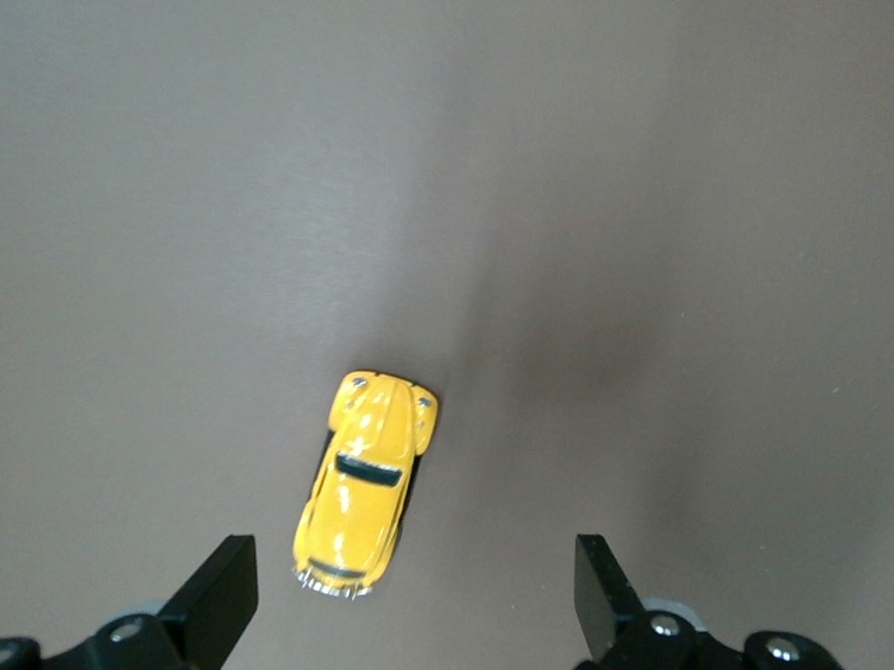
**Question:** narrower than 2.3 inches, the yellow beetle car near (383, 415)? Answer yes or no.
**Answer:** yes

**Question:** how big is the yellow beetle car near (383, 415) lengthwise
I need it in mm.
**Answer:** close to 104 millimetres

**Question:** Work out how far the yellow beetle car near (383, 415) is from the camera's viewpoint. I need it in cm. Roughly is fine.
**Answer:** Close to 23 centimetres.

